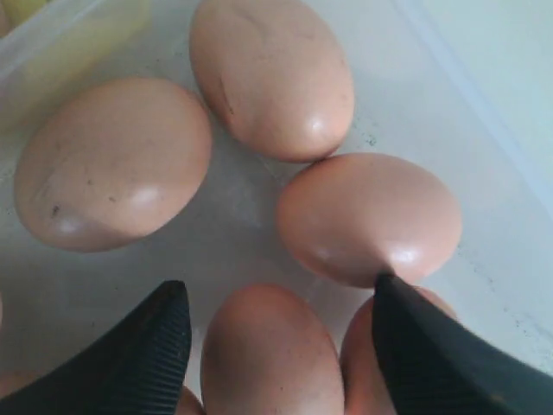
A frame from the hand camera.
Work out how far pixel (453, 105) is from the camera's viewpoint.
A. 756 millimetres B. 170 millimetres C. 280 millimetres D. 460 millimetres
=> B. 170 millimetres
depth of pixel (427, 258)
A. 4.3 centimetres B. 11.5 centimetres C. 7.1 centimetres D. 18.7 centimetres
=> B. 11.5 centimetres
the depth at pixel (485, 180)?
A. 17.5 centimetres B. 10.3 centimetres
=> A. 17.5 centimetres
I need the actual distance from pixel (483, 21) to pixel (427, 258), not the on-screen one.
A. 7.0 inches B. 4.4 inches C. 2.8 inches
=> B. 4.4 inches
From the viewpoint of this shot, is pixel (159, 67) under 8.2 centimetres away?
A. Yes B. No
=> B. No
